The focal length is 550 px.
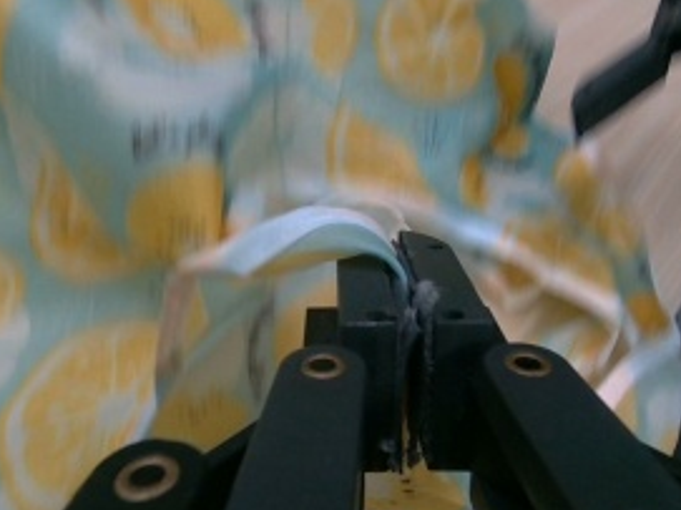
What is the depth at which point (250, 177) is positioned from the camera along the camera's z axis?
0.18 metres

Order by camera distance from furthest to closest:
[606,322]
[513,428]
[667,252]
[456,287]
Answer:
[667,252] → [606,322] → [456,287] → [513,428]

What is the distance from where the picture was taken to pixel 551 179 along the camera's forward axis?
0.763 feet

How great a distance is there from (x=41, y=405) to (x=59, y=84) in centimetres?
9.6

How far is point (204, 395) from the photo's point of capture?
0.15 m

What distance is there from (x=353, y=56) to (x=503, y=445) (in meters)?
0.17

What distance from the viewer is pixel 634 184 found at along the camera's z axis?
0.932 ft

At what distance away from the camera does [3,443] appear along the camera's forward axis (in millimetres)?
155

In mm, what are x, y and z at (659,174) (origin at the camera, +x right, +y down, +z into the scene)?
(175, -44, 294)

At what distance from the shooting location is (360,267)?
95 mm

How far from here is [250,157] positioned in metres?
0.18

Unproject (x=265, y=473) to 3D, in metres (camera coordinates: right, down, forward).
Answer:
(-0.007, 0.021, 0.054)

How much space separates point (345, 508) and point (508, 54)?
0.21m

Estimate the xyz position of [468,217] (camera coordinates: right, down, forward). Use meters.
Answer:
(0.049, -0.015, 0.208)

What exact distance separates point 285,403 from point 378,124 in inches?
6.05

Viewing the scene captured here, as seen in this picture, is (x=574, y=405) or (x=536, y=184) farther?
(x=536, y=184)

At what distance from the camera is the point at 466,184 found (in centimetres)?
21.2

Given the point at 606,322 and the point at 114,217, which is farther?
the point at 606,322

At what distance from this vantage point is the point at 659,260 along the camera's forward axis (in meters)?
0.26

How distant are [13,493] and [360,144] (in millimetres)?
150

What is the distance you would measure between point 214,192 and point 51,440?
3.39 inches

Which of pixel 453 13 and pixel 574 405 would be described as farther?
pixel 453 13

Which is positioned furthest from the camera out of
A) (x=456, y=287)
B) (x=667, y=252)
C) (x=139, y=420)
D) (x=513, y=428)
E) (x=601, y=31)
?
(x=601, y=31)
